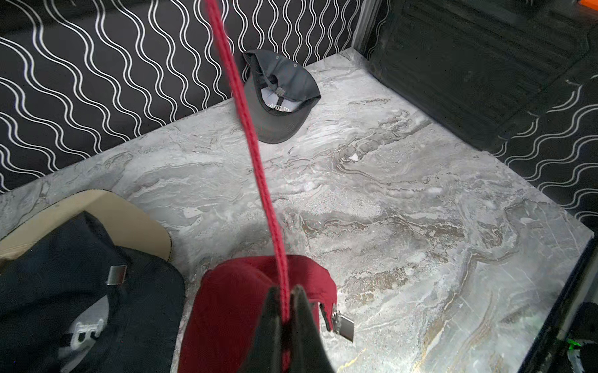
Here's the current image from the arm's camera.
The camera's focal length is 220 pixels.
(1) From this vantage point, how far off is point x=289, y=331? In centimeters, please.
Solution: 7.9 centimeters
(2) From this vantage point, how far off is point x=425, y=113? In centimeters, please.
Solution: 59.8 centimeters
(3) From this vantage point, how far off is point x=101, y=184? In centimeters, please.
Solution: 40.8 centimeters
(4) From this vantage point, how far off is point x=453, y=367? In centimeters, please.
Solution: 34.8 centimeters
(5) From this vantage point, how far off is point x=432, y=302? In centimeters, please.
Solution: 38.6 centimeters
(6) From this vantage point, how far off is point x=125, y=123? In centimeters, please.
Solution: 45.6 centimeters
